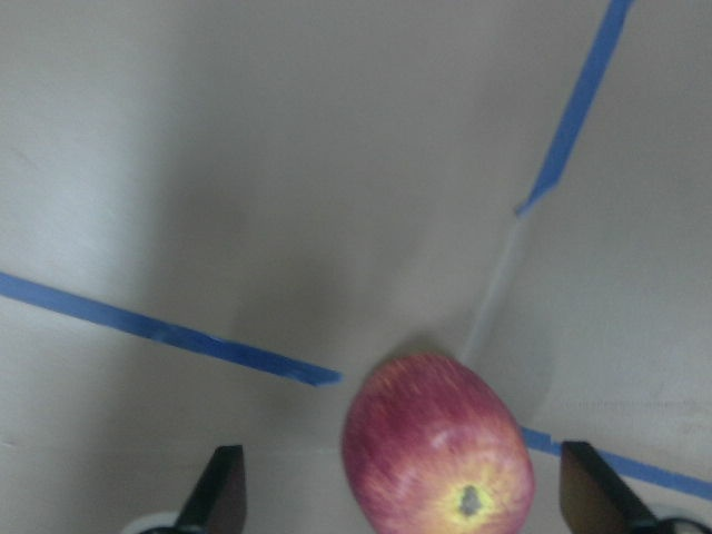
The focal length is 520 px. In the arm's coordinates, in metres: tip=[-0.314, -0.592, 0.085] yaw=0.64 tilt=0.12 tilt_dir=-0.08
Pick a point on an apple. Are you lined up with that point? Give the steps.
Apple: at (437, 444)
Where the gripper would land: (373, 367)
Gap right in the picture ~ 0.019 m
Gap up in the picture ~ -0.015 m
Picture right, in the arm's axes = (cos(yaw), sin(yaw)) = (cos(0.64), sin(0.64)) = (0.802, 0.597)
Picture up, in the arm's axes = (-sin(yaw), cos(yaw)) = (-0.597, 0.802)
Move = gap right * picture right + gap up * picture up = 0.019 * (0.802, 0.597) + (-0.015) * (-0.597, 0.802) = (0.024, -0.001) m
Target = tip + move = (-0.314, -0.592) + (0.024, -0.001) = (-0.290, -0.593) m
Distance to move = sqrt(0.024**2 + (-0.001)**2) = 0.024 m
Lined up (within 0.02 m)? 0.024 >= 0.02, so no
